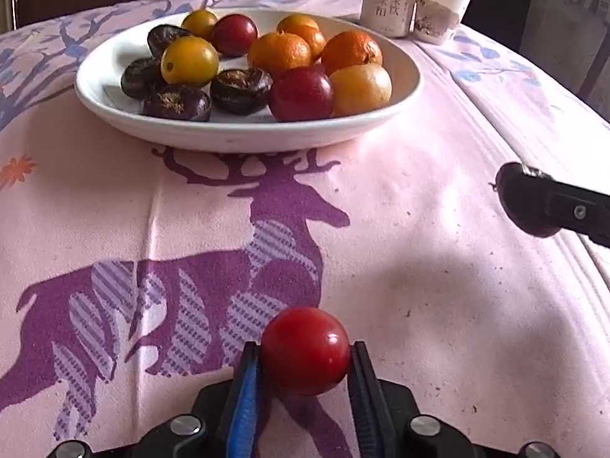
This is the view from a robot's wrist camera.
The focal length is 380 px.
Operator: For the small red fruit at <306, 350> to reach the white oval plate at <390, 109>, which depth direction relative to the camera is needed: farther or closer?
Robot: farther
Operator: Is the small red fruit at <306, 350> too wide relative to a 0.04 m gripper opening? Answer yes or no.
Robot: no
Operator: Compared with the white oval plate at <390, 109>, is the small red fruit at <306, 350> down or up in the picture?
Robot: down
